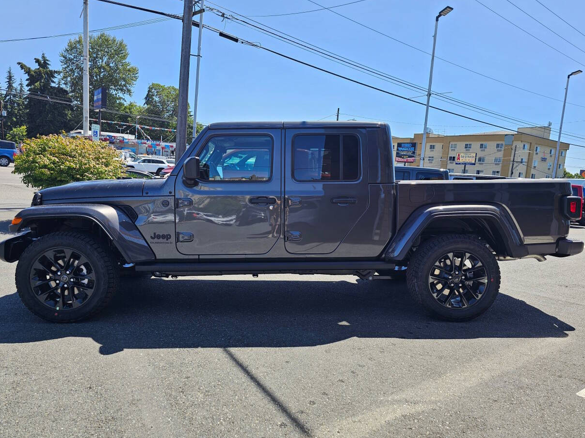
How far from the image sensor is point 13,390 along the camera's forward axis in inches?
109

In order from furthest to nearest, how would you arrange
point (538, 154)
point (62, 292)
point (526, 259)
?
point (538, 154) → point (526, 259) → point (62, 292)

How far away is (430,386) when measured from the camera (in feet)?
9.79

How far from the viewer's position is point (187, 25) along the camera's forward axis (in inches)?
397

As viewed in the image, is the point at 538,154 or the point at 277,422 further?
the point at 538,154

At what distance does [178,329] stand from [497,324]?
3.29 metres

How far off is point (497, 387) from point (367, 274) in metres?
1.65

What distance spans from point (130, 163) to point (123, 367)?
3186 centimetres

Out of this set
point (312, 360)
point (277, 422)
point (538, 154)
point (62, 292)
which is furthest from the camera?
point (538, 154)

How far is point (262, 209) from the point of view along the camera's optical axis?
4.04 m

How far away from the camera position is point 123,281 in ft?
18.3

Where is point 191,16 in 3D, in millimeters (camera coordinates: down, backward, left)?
(-5044, -10035, 2520)

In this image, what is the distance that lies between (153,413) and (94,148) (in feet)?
27.9

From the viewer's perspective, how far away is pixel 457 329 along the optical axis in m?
4.12

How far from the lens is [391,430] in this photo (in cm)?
247

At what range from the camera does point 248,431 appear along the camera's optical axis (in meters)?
2.42

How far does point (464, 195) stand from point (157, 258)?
3.21m

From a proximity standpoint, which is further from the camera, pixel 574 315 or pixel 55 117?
pixel 55 117

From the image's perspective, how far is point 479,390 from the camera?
116 inches

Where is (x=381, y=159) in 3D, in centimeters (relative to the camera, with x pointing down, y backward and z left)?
(-62, -421, -92)

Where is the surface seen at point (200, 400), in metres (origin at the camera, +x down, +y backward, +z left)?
(1.22, -2.73, 0.62)

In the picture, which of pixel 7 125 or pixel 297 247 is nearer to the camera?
pixel 297 247

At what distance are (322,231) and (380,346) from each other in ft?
3.99
